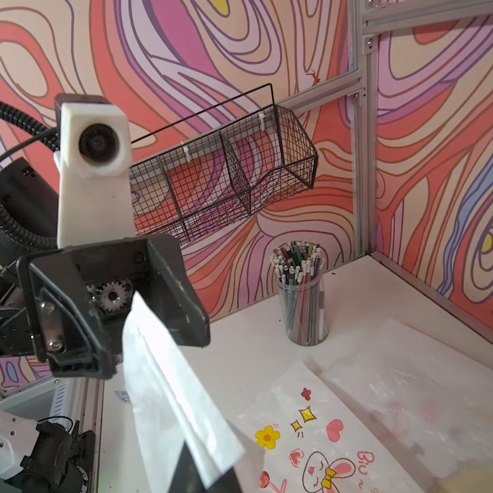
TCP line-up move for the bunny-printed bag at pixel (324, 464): Right 17.5cm; down 34.3cm
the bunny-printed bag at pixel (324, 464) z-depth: 44.0cm
